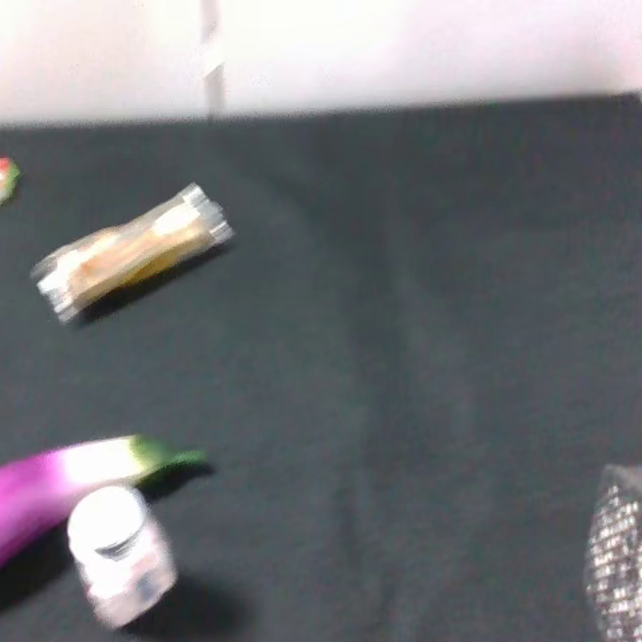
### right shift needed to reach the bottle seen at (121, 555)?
No

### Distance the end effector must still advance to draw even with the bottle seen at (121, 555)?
Approximately 205 mm

